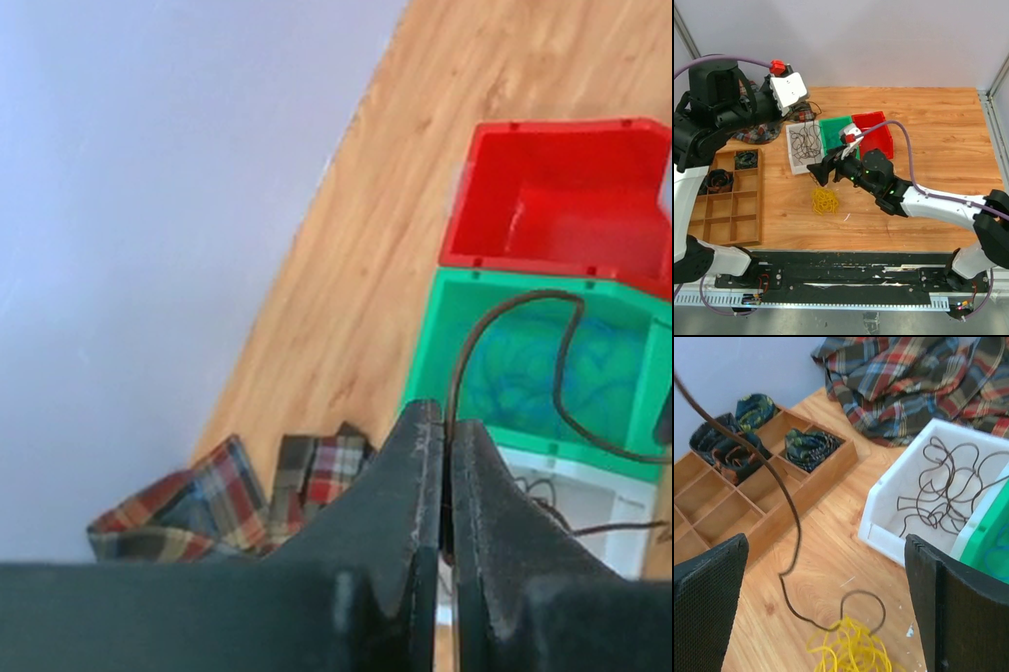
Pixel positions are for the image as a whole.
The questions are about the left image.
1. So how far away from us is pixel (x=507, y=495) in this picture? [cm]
About 10 centimetres from the camera.
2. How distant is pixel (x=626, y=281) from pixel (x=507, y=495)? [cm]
Best guess: 48 centimetres.
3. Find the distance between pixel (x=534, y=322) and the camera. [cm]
Maybe 65 centimetres.
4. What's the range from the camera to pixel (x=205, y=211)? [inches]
Pixel (x=205, y=211) sits about 29 inches away.
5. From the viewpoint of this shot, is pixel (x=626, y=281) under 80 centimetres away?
yes
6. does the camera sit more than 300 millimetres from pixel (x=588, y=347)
yes
